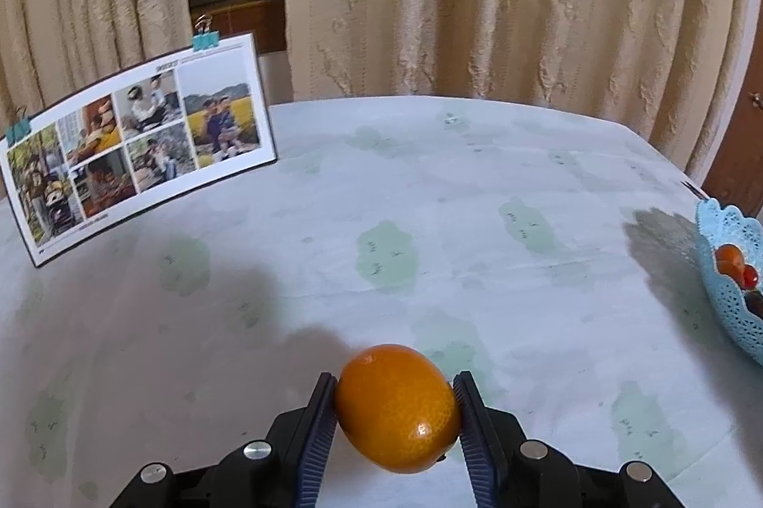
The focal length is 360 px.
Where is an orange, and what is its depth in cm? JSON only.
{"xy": [394, 401], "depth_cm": 9.9}
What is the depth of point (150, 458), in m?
0.142
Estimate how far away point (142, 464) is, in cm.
13.8
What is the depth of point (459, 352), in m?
0.200
